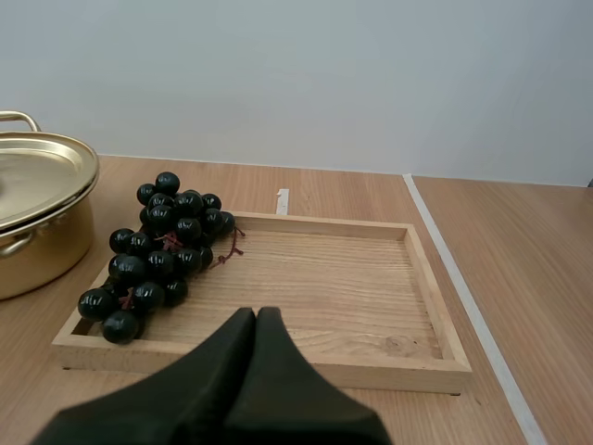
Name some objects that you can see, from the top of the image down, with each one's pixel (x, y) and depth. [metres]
1. gold metal pot: [46, 180], 0.286 m
2. black grape bunch: [150, 269], 0.251 m
3. wooden tray: [363, 303], 0.285 m

